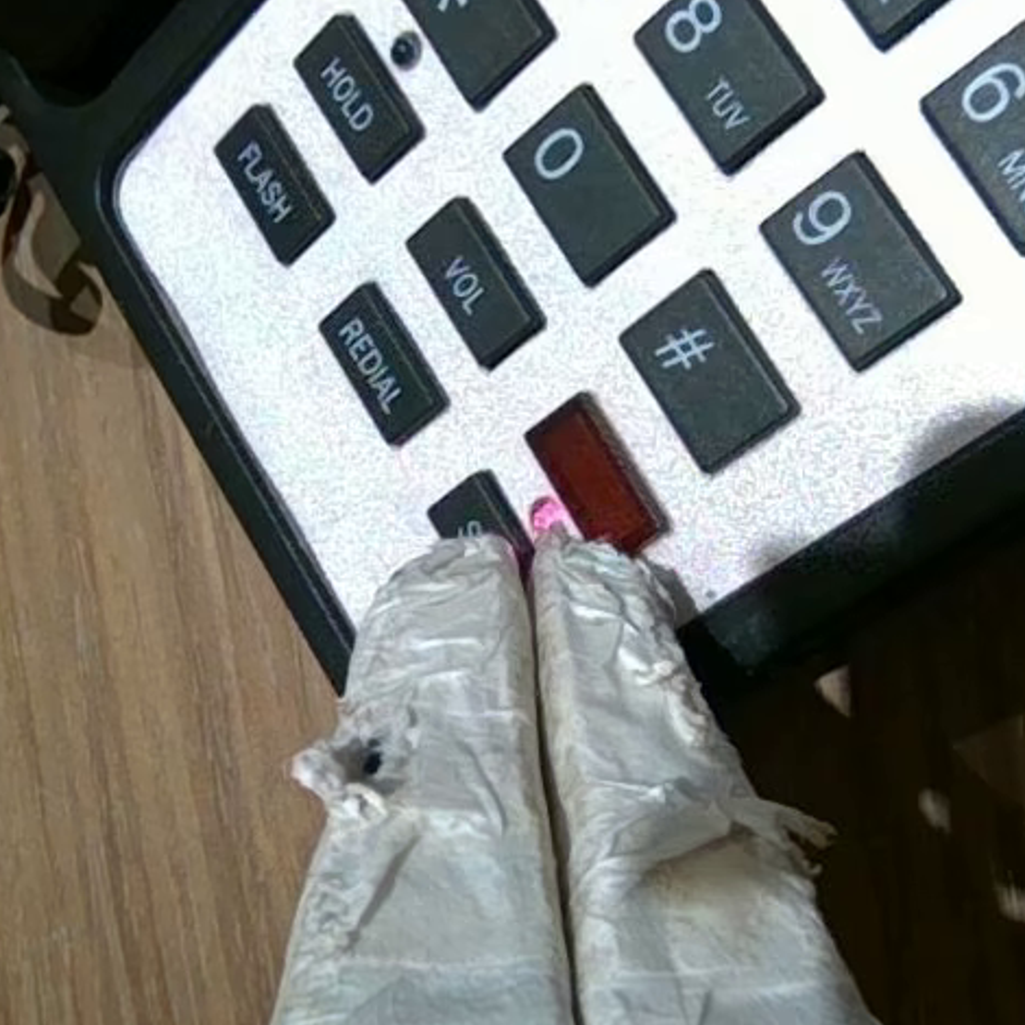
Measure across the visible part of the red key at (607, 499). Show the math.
True size ≈ 1.5 cm
Endpoints: (556, 413), (640, 554)
Apparent size = √((640 − 556)² + (554 − 413)²) = 164 px
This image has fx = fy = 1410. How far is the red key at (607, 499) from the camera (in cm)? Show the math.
Distance = focal length × true size ÷ apparent size = 1410 × 1.5 ÷ 164 = 12.9 cm
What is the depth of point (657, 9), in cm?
11.9
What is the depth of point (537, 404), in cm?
13.0
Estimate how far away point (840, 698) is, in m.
0.155
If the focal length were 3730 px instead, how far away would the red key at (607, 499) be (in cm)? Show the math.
Distance = focal length × true size ÷ apparent size = 3730 × 1.5 ÷ 164 = 34.1 cm
